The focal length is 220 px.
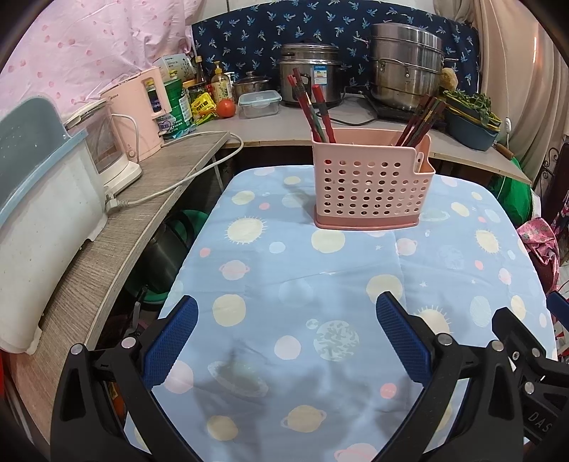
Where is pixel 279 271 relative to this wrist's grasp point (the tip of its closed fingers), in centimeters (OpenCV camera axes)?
(-0.8, 2.3, 17.2)

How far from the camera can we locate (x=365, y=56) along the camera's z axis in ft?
2.43

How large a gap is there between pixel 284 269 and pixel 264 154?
409mm

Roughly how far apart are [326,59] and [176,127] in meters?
0.58

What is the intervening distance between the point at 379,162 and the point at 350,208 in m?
0.09

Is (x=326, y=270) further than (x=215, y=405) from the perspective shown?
Yes

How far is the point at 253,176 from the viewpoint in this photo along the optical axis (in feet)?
1.61

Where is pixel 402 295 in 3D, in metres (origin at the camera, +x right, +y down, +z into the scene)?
(0.153, 0.086, 0.249)

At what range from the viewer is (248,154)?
628 mm

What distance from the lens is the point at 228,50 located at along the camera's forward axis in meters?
0.80

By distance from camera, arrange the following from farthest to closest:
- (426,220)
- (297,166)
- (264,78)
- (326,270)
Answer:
(264,78) > (297,166) > (426,220) > (326,270)

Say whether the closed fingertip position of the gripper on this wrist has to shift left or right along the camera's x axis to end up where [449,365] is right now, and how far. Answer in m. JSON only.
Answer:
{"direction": "right", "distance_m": 0.056}

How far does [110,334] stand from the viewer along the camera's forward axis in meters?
0.40

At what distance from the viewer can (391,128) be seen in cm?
57.4

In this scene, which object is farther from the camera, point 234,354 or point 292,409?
point 234,354

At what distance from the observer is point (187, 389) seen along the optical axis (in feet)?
0.62

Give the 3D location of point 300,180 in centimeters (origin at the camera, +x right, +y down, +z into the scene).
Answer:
(3.2, -10.6, 45.6)

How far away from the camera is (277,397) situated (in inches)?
7.25

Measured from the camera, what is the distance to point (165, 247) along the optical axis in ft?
1.65

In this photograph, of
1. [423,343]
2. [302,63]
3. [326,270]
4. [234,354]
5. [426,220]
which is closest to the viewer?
[423,343]

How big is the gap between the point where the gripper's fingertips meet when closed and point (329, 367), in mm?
146

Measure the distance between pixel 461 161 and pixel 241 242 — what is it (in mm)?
630

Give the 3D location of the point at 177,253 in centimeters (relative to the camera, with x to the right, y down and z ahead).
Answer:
(-29.8, 6.5, 55.5)

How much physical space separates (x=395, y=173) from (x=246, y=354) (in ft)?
0.99

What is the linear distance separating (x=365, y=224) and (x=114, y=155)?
1.959 feet

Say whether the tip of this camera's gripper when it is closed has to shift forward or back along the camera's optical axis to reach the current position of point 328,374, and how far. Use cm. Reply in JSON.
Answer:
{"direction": "forward", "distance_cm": 6.7}

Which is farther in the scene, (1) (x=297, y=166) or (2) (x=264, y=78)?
(2) (x=264, y=78)
